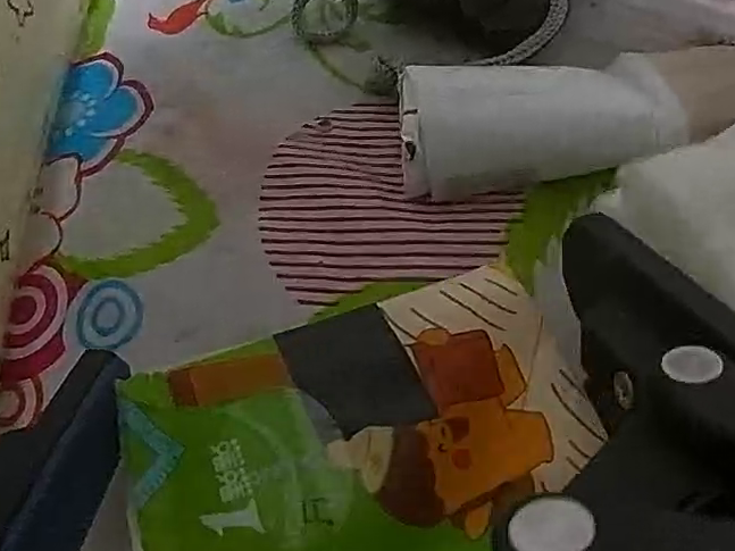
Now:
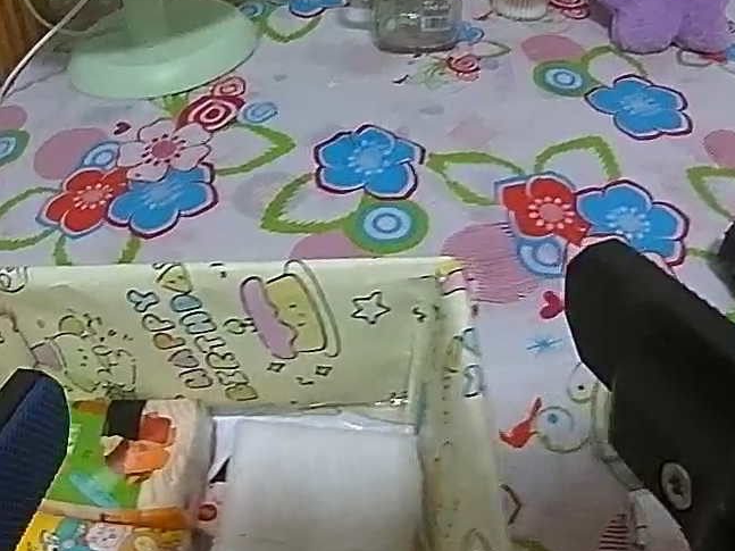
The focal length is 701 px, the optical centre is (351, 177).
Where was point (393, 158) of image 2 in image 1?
out of view
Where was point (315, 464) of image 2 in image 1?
out of view
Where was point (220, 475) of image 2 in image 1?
out of view
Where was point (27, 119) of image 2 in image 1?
out of view
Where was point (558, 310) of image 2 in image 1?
out of view
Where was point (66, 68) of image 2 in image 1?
out of view
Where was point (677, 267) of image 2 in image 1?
out of view
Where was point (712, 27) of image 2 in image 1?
out of view
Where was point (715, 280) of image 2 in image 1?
out of view
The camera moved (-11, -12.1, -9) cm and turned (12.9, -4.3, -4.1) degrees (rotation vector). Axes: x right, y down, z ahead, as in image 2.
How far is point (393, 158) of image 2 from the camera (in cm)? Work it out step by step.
Same point in image 1: out of view, so can't triangulate
Depth by eye ≈ 47.0 cm
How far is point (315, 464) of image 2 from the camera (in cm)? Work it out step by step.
Same point in image 1: out of view, so can't triangulate
Depth by eye ≈ 24.6 cm
